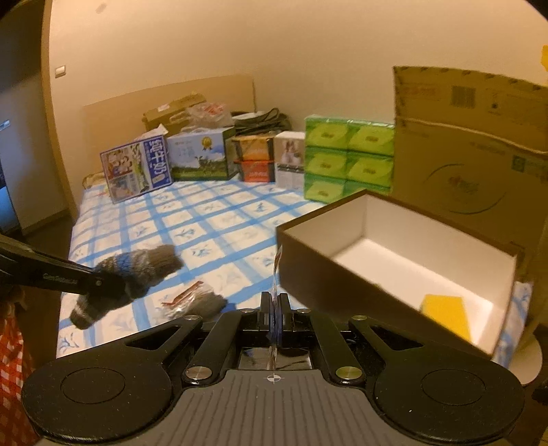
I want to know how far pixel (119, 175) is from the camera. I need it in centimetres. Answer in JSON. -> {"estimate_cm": 87.0}
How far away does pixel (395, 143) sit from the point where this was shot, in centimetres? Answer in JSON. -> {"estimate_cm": 54.4}
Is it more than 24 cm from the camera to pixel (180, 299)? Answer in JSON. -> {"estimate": true}
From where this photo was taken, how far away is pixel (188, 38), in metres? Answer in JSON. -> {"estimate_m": 1.377}
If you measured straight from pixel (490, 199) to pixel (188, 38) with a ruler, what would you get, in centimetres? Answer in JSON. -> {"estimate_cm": 199.8}
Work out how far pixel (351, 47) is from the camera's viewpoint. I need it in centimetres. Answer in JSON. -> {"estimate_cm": 100.8}
